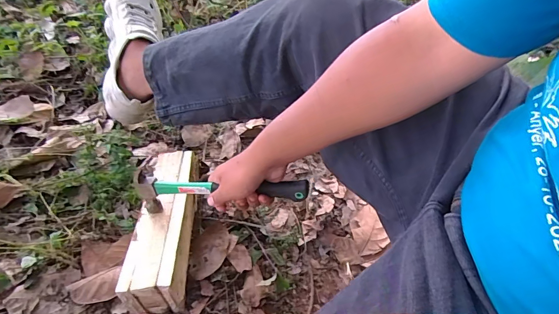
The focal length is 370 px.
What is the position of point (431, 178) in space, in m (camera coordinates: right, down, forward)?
(0.172, 0.024, 0.408)

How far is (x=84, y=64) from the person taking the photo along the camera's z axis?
0.992m

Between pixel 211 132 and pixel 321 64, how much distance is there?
1.428 feet

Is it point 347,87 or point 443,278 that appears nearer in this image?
point 443,278

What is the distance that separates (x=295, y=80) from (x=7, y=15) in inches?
48.36

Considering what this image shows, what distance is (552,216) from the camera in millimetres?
225

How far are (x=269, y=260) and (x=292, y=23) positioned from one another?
38.9 centimetres

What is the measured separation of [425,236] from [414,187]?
0.101m

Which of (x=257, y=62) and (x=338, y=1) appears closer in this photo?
(x=338, y=1)

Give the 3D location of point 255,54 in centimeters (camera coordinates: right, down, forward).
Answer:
(-3.3, -14.3, 51.2)

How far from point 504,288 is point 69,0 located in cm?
152.2

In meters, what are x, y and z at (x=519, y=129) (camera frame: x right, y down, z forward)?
(0.187, -0.021, 0.280)

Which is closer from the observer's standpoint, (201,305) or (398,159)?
(398,159)

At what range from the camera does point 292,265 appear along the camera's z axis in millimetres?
637

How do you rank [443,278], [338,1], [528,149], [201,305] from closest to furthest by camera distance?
[528,149] → [443,278] → [338,1] → [201,305]

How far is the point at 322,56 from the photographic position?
0.465 m

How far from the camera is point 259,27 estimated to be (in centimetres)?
50.5

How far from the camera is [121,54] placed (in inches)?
27.40

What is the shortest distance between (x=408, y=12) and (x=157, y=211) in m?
0.457

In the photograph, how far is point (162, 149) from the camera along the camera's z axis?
0.820m

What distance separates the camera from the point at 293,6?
47.4cm

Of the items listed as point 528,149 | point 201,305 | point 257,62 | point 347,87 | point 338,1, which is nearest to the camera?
point 528,149

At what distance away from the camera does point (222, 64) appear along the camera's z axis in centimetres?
55.7
